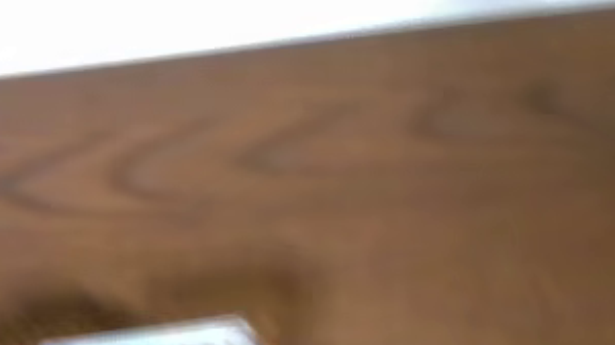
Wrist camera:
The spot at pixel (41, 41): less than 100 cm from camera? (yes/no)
Yes.
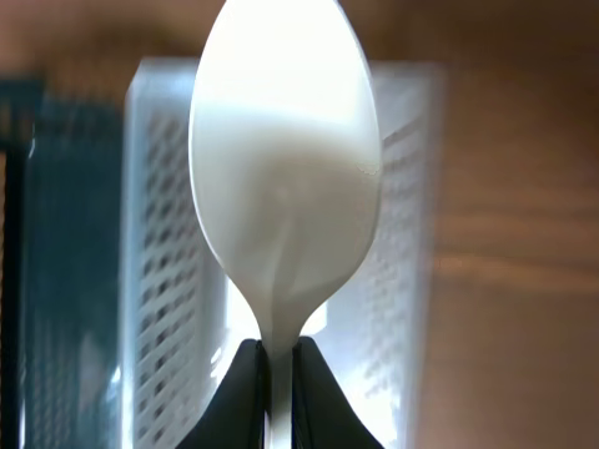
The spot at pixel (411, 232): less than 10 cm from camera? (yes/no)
No.
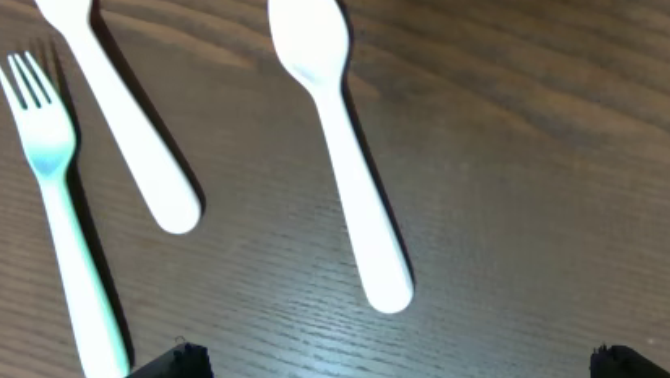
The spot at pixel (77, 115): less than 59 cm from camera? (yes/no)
Yes.
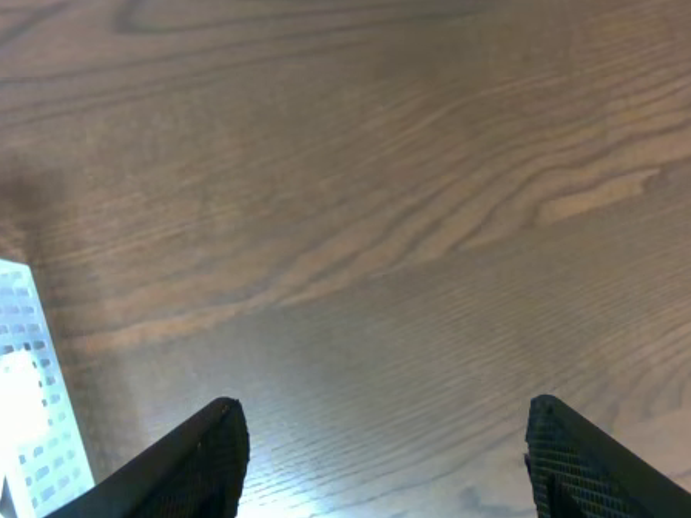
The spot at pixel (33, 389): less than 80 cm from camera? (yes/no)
Yes.
